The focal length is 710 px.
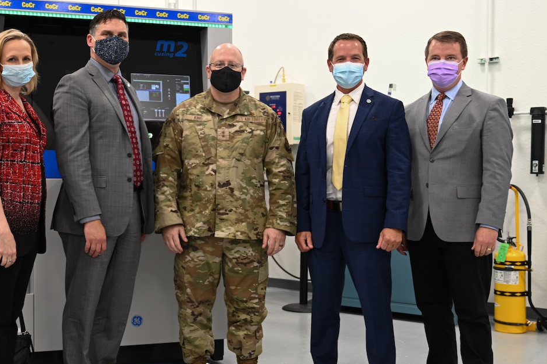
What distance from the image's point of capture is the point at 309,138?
321 cm

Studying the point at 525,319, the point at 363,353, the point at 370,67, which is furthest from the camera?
the point at 370,67

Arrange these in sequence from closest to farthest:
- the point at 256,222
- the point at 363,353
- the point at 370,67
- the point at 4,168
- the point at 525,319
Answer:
1. the point at 4,168
2. the point at 256,222
3. the point at 363,353
4. the point at 525,319
5. the point at 370,67

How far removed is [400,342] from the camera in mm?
4686

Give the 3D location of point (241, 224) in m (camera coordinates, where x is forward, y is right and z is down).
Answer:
(3.11, -0.14, 0.19)

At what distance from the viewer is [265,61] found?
6987mm

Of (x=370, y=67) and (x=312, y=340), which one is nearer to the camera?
(x=312, y=340)

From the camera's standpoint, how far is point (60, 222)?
296cm

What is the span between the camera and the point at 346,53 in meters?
3.15

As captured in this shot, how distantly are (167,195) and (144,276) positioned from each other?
2.69 feet

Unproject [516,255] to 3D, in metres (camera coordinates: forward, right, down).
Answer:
(5.17, 1.71, 0.52)

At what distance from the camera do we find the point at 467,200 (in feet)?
9.92

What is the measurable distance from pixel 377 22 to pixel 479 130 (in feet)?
11.1

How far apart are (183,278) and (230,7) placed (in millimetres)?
4578

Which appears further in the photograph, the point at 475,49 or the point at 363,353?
the point at 475,49

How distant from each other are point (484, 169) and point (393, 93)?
3.23 m

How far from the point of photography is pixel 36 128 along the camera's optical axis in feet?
9.10

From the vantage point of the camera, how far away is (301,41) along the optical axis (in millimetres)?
6714

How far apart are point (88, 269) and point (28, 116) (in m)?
0.68

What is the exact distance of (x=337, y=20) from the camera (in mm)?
6466

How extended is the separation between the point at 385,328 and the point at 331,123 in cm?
93

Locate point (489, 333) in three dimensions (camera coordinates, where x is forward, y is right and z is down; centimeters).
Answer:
(306, 90, 64)

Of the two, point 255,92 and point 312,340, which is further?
point 255,92
